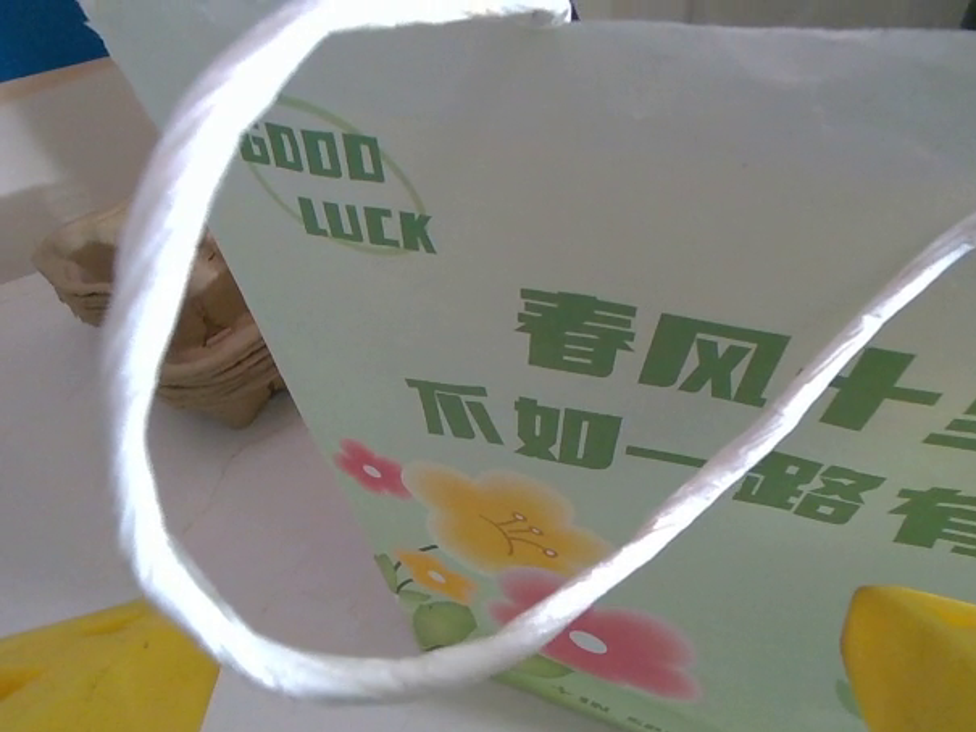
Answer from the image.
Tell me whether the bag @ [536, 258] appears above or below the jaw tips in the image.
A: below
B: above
B
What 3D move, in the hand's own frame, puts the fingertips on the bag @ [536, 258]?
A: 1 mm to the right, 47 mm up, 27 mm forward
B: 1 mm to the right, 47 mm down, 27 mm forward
A
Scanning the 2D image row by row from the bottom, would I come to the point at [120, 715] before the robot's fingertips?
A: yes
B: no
A
